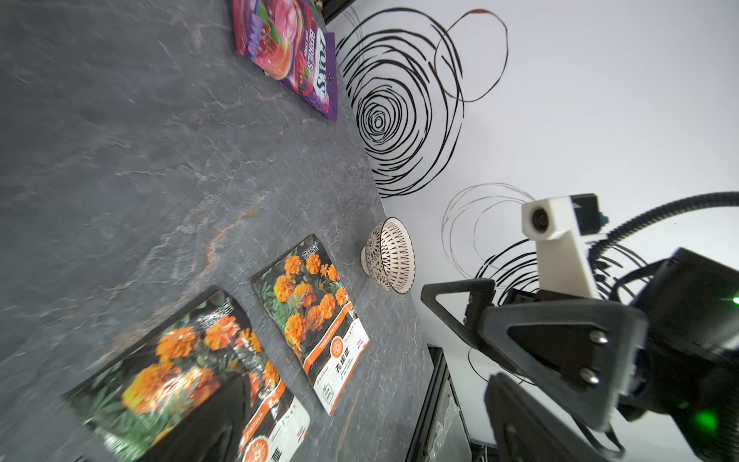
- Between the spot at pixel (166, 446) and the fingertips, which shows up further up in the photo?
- The fingertips are further up in the photo.
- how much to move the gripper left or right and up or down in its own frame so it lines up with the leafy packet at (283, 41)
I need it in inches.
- Move 4.0 inches left and 5.6 inches up.
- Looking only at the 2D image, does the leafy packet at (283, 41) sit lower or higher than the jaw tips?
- The leafy packet at (283, 41) is higher in the 2D image.
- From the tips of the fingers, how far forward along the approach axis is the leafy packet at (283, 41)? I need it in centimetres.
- About 32.0 centimetres along the axis.
